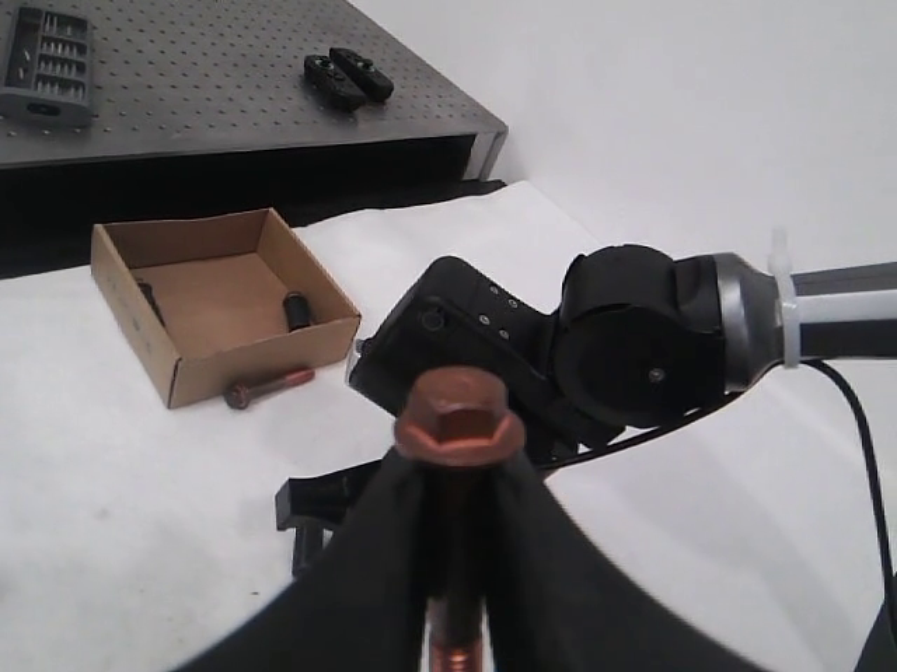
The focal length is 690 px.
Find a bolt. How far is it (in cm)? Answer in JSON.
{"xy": [241, 395], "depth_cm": 49.1}
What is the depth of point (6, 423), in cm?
43.0
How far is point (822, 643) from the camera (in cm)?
52.9
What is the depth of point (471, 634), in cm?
11.0
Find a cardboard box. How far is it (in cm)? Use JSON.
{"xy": [222, 273], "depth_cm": 60.1}
